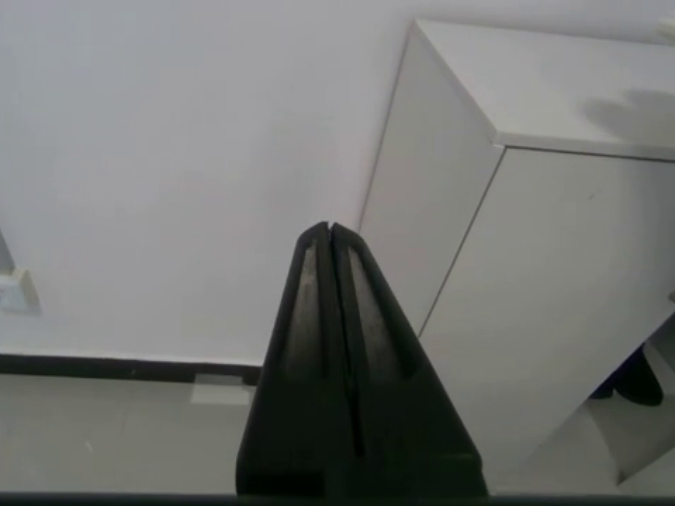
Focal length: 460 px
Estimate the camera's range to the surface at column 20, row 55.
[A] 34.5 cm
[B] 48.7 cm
B
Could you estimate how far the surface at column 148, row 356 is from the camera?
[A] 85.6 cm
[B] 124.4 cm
A
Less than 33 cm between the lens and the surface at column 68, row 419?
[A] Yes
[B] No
B
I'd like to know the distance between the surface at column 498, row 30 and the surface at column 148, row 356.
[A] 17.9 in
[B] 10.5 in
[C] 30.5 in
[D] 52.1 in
C
